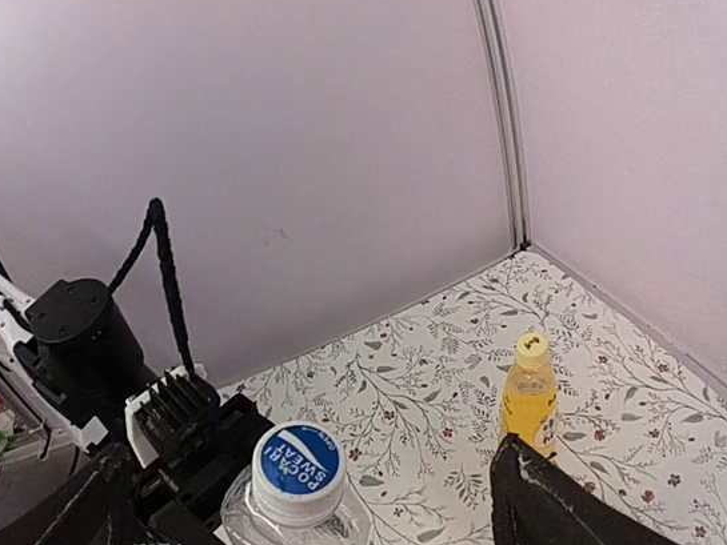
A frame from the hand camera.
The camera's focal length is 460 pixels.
Relative to the fingertips, the closer of the yellow bottle and the blue-white cap is the blue-white cap.
